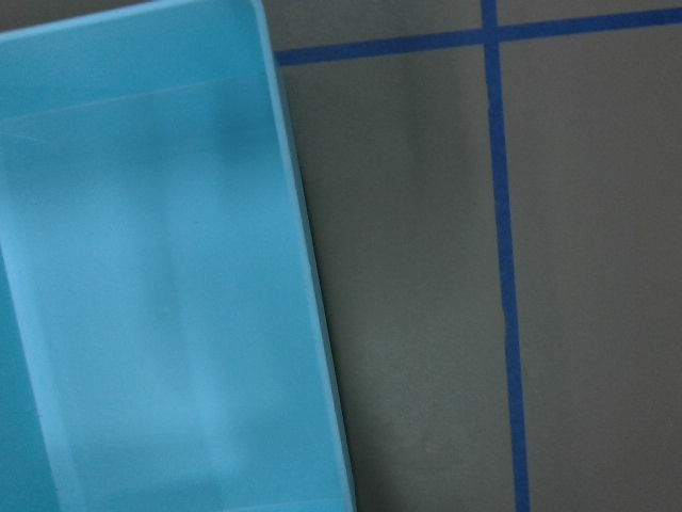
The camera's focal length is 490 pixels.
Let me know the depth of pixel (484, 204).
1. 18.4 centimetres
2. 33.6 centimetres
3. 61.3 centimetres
2
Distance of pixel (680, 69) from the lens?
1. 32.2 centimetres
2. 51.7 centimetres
1
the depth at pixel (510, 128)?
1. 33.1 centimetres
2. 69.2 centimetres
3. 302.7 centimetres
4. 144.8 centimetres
1
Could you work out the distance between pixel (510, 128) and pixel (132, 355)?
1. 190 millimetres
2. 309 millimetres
2
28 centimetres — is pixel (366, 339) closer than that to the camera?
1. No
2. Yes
1
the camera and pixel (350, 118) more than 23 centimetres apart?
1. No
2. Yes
2
